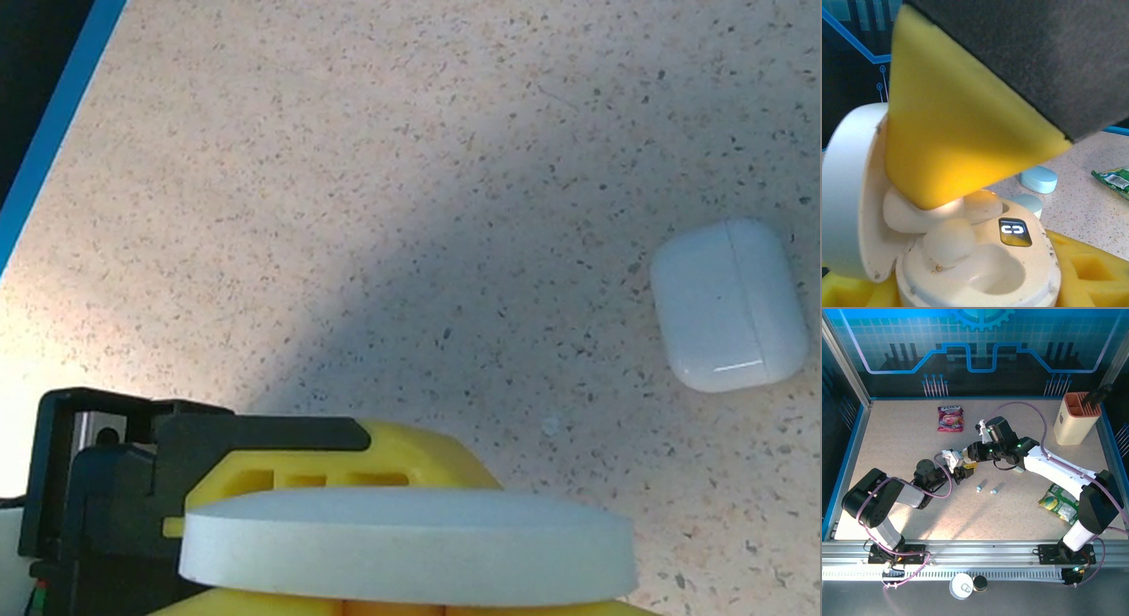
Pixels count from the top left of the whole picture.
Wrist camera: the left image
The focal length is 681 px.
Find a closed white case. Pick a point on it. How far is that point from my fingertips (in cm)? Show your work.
Where the fingertips would meet: pixel (395, 583), depth ≈ 9.3 cm
Closed white case: pixel (725, 302), depth ≈ 23.2 cm
Ahead = object depth − fingertip depth = 23.2 − 9.3 = 13.9 cm
Right of the fingertips ≈ 11.5 cm
Down from the fingertips ≈ -4.4 cm
Distance = √(ahead² + right² + down²) = √(13.9² + 11.5² + (-4.4)²) = 18.6 cm
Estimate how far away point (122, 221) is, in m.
0.468
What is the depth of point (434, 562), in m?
0.070
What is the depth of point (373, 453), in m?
0.117
